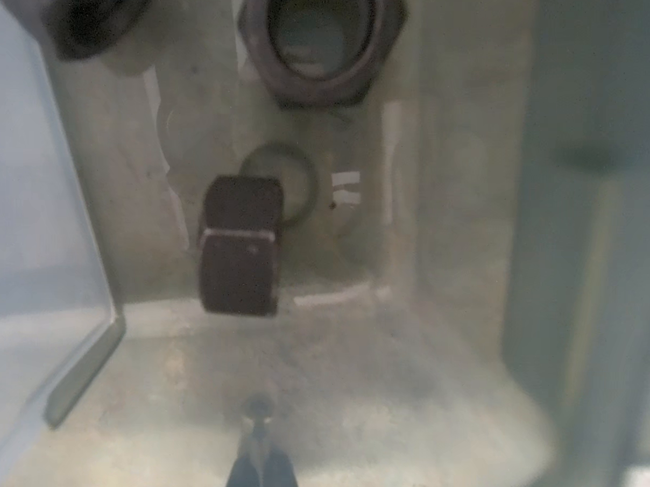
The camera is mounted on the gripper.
Checking: how far is the surface at (410, 336) from my camera right now? A rough figure will do. Answer in a sentence. The estimated depth of the surface at (410, 336) from the camera is 85 mm.
Please tell me the depth of the surface at (460, 264) as seen from the camera. A rough figure will do. Answer in a sentence. Seen from the camera, the surface at (460, 264) lies at a depth of 81 mm.
Checking: how far is the surface at (29, 303) from my camera right now? A rough figure will do. Answer in a sentence. From the lens, the surface at (29, 303) is about 73 mm away.
Can you tell how far the surface at (475, 55) is from the camera? A rough figure will do. Tell me briefly. The depth of the surface at (475, 55) is 69 mm.
Give me the range from the camera to the surface at (177, 267). A rough figure will do. Answer in a sentence. Looking through the camera, the surface at (177, 267) is about 74 mm away.
Find the depth of the surface at (428, 162). A rough figure will do. Answer in a sentence. The surface at (428, 162) lies at roughly 74 mm from the camera.
Please report the distance between the lens and the surface at (358, 360). A rough figure will do. Answer in a sentence. The distance from the camera to the surface at (358, 360) comes out to 86 mm.
